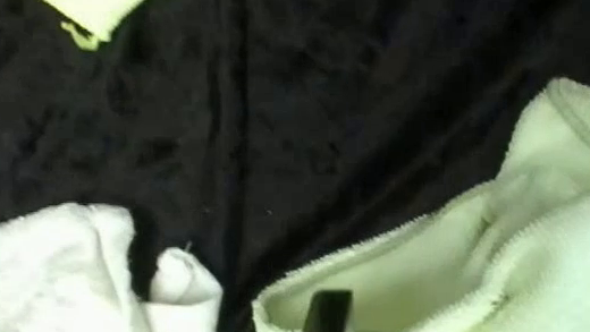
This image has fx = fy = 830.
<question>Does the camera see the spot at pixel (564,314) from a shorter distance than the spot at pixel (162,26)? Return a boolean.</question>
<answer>true</answer>
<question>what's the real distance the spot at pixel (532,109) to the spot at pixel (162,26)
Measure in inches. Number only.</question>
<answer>5.9</answer>
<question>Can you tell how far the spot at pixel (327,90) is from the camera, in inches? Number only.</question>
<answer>13.4</answer>
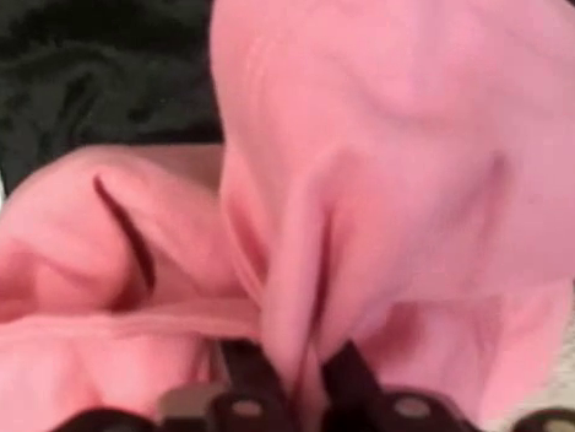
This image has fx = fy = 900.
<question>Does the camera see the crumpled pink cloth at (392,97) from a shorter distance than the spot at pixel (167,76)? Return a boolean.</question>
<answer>true</answer>
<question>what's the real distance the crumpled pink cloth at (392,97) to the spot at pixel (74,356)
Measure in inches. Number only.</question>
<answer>2.8</answer>
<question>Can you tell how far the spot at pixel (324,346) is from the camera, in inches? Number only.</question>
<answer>5.9</answer>
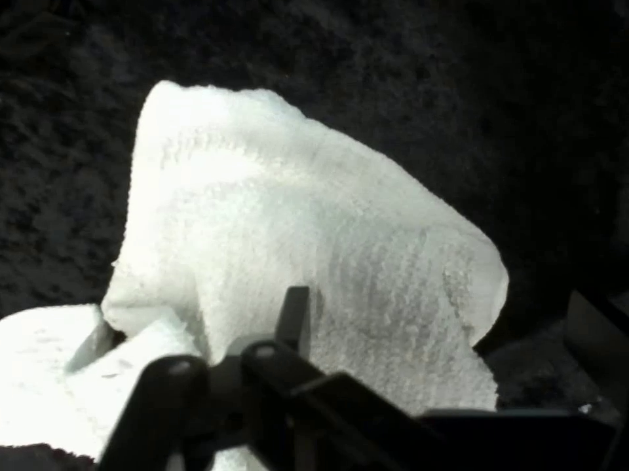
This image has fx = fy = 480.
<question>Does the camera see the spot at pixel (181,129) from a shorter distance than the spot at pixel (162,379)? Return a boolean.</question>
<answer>false</answer>
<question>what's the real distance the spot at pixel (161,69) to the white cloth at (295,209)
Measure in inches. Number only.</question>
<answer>3.1</answer>
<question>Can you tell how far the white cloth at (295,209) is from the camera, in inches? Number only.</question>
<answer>6.4</answer>
